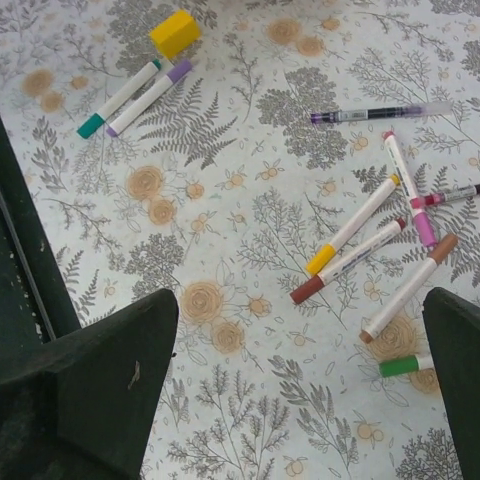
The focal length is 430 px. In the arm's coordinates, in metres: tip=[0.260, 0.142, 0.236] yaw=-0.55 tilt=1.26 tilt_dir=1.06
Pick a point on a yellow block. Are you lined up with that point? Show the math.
Yellow block: pixel (175, 32)
Going straight down, the gripper lands at: (334, 369)
Gap right in the picture ≈ -0.166 m
Gap up in the picture ≈ 0.367 m
Picture right, in the arm's axes = (cos(yaw), sin(yaw)) = (cos(-0.55), sin(-0.55)) = (0.853, -0.523)
Picture up, in the arm's axes = (-sin(yaw), cos(yaw)) = (0.523, 0.853)
Move = gap right × picture right + gap up × picture up = -0.166 × (0.853, -0.523) + 0.367 × (0.523, 0.853) = (0.050, 0.400) m
Goal = tip + move = (0.260, 0.142) + (0.050, 0.400) = (0.310, 0.542) m
Distance to move = √(0.050² + 0.400²) = 0.403 m
Lined up (within 0.02 m)? 0.403 ≥ 0.02, so no
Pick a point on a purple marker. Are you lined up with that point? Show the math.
Purple marker: pixel (119, 124)
Going straight down, the gripper lands at: (334, 369)
Gap right in the picture ≈ -0.225 m
Gap up in the picture ≈ 0.261 m
Picture right, in the arm's axes = (cos(yaw), sin(yaw)) = (cos(-0.55), sin(-0.55)) = (0.853, -0.523)
Picture up, in the arm's axes = (-sin(yaw), cos(yaw)) = (0.523, 0.853)
Move = gap right × picture right + gap up × picture up = -0.225 × (0.853, -0.523) + 0.261 × (0.523, 0.853) = (-0.055, 0.340) m
Goal = tip + move = (0.260, 0.142) + (-0.055, 0.340) = (0.205, 0.482) m
Distance to move = √((-0.055)² + 0.340²) = 0.344 m
Lined up (within 0.02 m)? 0.344 ≥ 0.02, so no
